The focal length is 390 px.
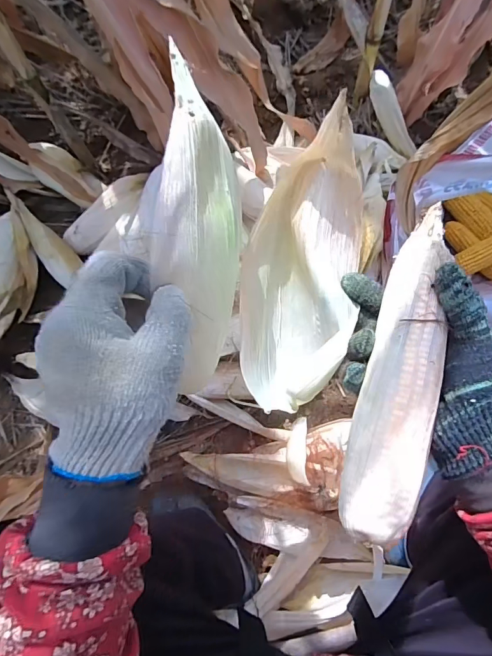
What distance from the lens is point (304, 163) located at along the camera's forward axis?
31.7 cm

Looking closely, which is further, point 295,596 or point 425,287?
point 295,596

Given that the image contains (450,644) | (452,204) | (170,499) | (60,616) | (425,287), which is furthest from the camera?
(452,204)

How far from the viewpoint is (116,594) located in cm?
23.8

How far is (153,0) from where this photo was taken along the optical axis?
0.497 meters

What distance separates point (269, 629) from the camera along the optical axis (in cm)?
51.8

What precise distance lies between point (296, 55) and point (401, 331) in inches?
42.51

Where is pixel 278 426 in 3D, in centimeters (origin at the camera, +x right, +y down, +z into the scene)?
(6.7, 18.8, 71.6)

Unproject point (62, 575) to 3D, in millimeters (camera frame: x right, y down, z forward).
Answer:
(-96, 134, 213)

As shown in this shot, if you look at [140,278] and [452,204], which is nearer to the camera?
[140,278]

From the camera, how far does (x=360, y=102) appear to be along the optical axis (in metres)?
0.864

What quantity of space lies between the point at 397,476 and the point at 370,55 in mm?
836

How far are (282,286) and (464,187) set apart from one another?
42.0cm

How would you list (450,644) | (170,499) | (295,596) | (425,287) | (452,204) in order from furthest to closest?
1. (452,204)
2. (170,499)
3. (295,596)
4. (450,644)
5. (425,287)

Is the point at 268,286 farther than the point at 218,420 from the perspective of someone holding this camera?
No

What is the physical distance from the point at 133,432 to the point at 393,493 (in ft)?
0.544

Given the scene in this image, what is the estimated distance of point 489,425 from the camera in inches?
10.00

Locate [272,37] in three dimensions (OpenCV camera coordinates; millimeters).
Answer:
(81, -768, 1081)

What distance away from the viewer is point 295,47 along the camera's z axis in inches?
41.78

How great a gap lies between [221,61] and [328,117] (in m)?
0.379

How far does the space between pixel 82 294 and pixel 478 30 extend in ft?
2.783

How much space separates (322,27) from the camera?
1.068m

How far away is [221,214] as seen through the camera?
0.934ft
